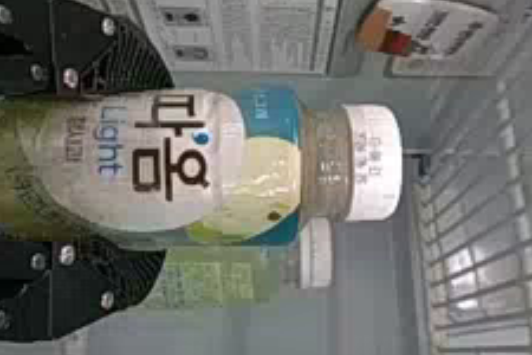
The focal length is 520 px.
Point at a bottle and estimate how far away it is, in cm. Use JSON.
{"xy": [157, 171], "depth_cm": 14.9}
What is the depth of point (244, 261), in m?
0.264
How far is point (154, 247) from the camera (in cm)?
16.8
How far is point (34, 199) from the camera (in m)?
0.149
